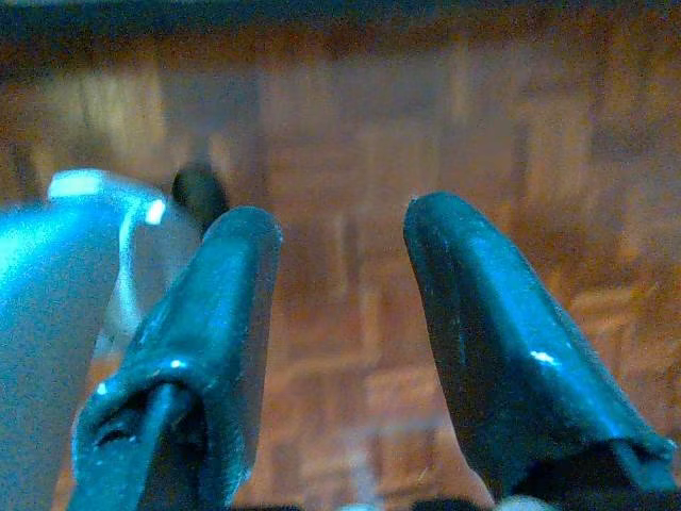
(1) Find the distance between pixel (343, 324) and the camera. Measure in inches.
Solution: 28.9 in.
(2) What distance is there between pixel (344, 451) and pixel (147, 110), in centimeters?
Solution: 67.4 cm.
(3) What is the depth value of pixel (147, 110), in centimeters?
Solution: 60.5 cm.
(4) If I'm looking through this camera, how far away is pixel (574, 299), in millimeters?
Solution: 790 mm.
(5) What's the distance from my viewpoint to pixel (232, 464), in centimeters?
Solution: 6.3 cm.
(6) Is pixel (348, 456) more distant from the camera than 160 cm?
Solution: No.
